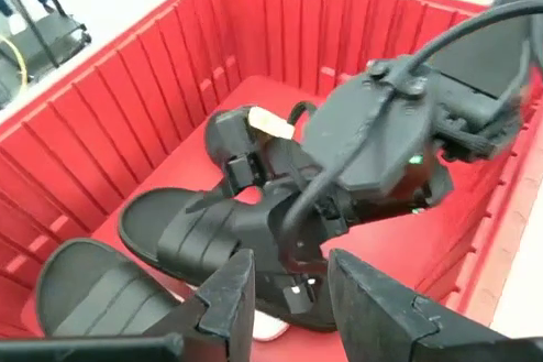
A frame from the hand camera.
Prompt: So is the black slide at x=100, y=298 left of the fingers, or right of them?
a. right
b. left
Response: b.

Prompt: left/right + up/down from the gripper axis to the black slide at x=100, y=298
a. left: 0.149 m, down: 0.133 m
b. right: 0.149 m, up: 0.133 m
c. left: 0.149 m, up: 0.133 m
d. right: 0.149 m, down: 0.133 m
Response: a.

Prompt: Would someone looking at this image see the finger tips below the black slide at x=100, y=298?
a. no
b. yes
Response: a.

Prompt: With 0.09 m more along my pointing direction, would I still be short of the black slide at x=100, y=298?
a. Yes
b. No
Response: a.

